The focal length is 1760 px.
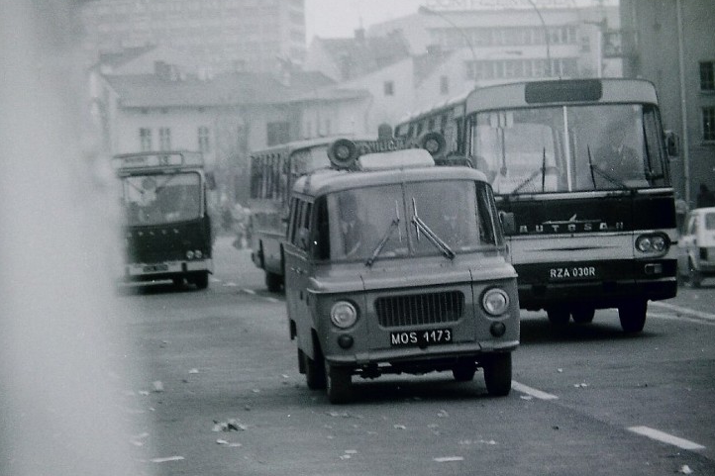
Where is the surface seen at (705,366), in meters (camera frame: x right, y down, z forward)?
(3.20, 1.18, 16.12)

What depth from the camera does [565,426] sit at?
12.1m

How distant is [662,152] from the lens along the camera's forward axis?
66.7 feet

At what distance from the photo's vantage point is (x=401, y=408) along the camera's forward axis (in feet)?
45.4

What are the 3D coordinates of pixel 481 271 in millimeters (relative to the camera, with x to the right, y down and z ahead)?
(1006, 273, 14218)

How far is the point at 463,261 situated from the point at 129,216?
971 inches

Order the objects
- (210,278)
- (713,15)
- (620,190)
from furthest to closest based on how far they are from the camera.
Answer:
1. (713,15)
2. (210,278)
3. (620,190)

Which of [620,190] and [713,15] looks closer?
[620,190]

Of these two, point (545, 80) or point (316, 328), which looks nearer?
point (316, 328)

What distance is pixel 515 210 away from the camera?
2022 cm

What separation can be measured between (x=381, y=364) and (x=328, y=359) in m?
1.84

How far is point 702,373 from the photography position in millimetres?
15462

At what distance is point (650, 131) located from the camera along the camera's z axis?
2045cm

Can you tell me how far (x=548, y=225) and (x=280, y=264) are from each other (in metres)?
13.2

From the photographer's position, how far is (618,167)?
2034 cm

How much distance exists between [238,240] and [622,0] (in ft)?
63.8

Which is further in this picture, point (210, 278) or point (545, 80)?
point (210, 278)

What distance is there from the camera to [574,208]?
20.2m

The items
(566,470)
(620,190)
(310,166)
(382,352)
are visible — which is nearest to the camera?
(566,470)

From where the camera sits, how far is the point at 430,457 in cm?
1083

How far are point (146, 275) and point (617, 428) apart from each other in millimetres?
26966

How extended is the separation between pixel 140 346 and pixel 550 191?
5828 millimetres

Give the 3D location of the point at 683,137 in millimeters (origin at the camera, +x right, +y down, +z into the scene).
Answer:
(10934, -3385, 58877)
